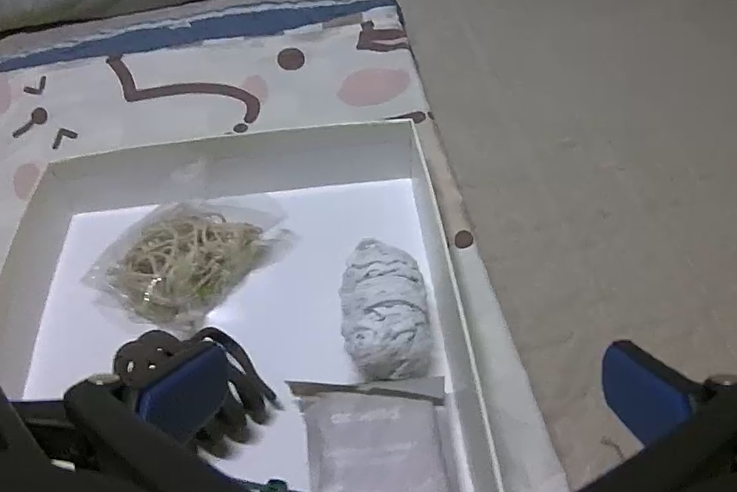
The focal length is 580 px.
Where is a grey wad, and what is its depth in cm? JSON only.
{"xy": [384, 312], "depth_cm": 28.9}
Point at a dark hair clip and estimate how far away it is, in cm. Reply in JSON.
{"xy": [244, 376], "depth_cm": 27.7}
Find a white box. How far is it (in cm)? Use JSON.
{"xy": [430, 198], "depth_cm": 34.2}
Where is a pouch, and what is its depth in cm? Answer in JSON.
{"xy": [379, 446], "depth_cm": 25.5}
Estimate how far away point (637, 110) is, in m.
0.504
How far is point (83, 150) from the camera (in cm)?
44.3
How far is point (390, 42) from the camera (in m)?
0.516
